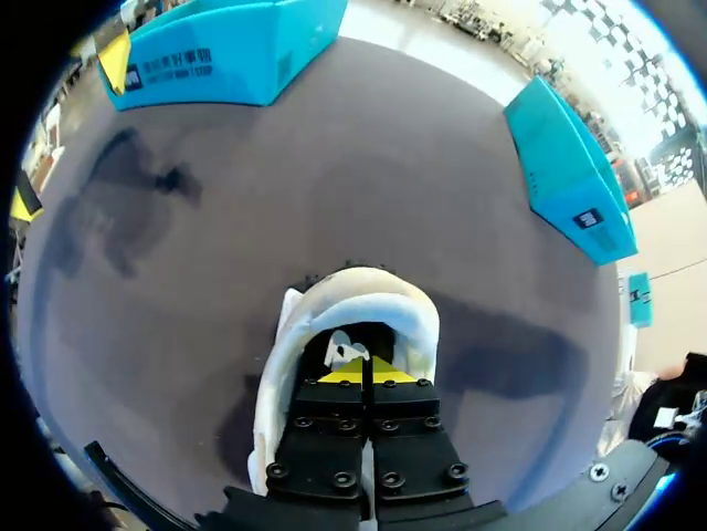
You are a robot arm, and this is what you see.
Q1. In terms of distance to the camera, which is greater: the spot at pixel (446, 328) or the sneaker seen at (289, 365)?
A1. The more distant is the spot at pixel (446, 328).

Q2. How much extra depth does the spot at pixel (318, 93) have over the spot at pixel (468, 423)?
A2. 3.8 centimeters, approximately.

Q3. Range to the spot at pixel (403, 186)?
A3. It's roughly 23.4 centimeters from the lens.

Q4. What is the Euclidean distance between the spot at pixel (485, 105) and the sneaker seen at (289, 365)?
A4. Around 55.3 centimeters.

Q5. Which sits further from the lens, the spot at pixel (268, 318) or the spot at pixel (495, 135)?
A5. The spot at pixel (495, 135) is the farther one.

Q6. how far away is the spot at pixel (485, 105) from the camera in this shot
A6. Somewhere near 35.6 centimeters.

